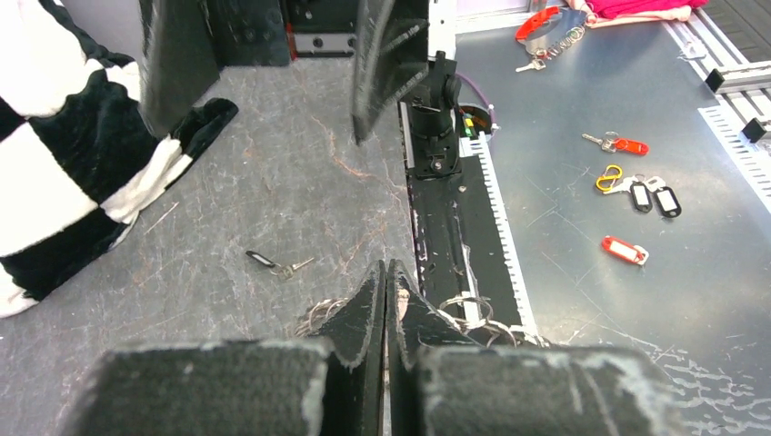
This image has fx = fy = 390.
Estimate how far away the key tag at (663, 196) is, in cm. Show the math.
Physical size ≈ 6.5 cm
Endpoints: (653, 177), (675, 217)
Apparent size = √((675 - 653)² + (217 - 177)²) = 46 px
Distance = focal length · physical size / apparent size = 390 · 6.5 / 46 = 55.1 cm
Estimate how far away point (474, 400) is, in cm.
3.1
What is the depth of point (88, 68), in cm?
56.4
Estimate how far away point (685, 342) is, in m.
0.438
